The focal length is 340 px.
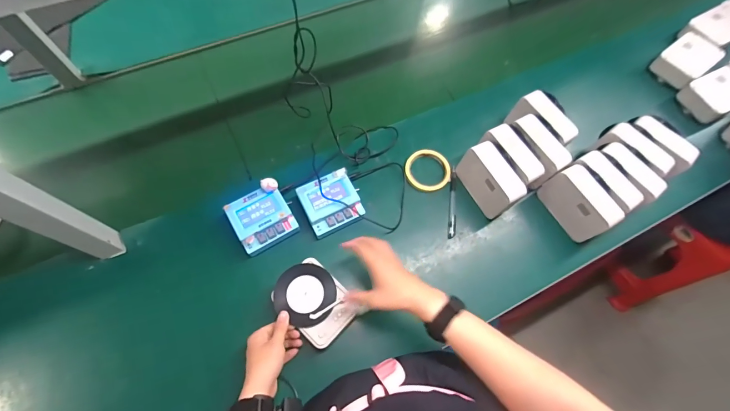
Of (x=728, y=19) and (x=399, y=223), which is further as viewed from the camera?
(x=728, y=19)

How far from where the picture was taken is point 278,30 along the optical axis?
0.84m

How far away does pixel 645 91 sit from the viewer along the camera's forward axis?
0.87m

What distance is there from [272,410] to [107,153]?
0.77 meters

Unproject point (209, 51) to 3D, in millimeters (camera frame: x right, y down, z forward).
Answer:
(-381, -377, 822)

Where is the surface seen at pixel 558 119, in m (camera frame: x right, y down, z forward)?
(0.374, -0.167, 0.651)

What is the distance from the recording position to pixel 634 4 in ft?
3.88

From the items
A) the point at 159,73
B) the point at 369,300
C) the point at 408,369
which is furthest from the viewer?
the point at 159,73

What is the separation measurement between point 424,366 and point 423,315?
0.201 feet

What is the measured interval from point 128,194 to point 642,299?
1.72 m

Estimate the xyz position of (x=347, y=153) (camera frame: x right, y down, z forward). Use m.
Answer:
(-0.037, -0.110, 0.708)

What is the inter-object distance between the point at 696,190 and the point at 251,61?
1045 mm

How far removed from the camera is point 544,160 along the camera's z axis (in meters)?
0.62

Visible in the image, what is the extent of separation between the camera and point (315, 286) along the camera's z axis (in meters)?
0.56

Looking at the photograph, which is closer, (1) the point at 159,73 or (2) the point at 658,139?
(2) the point at 658,139

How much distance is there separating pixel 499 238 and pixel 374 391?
39.9cm

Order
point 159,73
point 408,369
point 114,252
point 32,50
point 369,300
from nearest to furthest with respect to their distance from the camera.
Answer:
point 408,369 < point 369,300 < point 114,252 < point 32,50 < point 159,73

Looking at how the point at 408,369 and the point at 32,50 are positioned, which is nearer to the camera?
the point at 408,369

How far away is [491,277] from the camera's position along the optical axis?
66.2 centimetres

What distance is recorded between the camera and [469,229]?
663 mm

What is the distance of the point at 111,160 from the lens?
0.85 meters

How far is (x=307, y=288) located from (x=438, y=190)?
324 mm

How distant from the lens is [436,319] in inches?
17.16
